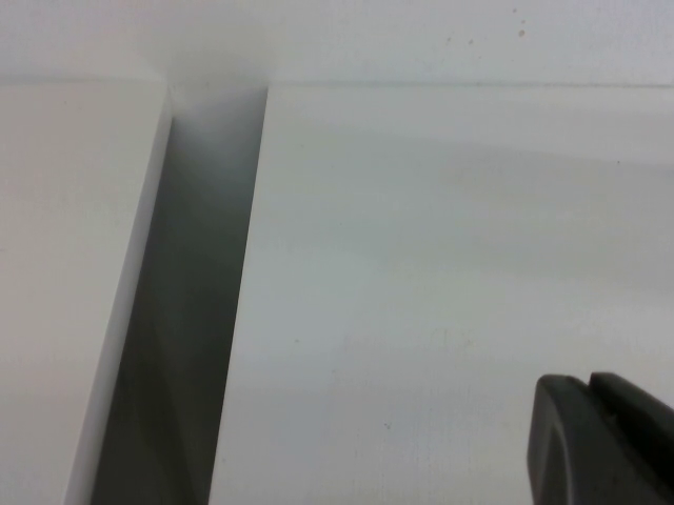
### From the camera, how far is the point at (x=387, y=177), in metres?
The depth is 0.463 metres.

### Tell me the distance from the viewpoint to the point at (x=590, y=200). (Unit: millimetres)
Around 439 millimetres.

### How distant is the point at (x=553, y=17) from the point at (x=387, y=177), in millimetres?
They're about 224 millimetres apart.

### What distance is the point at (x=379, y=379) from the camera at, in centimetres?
Roughly 31.9 centimetres.

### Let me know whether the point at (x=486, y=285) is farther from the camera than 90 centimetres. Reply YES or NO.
NO

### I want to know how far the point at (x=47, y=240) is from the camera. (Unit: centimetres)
40.7 centimetres from the camera.

